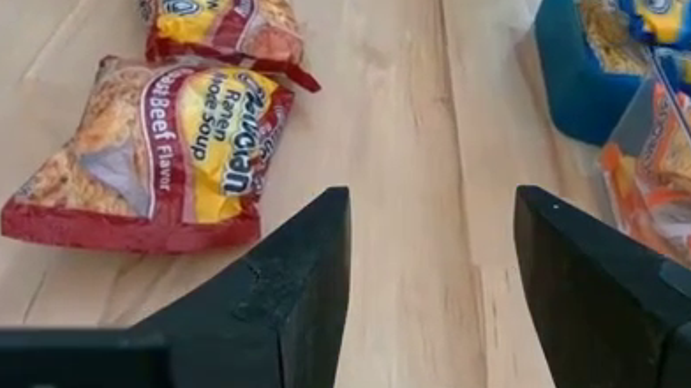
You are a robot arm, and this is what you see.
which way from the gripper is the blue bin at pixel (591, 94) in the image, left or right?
right
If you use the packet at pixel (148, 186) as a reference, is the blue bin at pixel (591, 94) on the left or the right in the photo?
right
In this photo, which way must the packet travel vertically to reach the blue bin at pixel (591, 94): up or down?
up
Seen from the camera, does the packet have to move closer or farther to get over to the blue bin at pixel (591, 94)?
farther
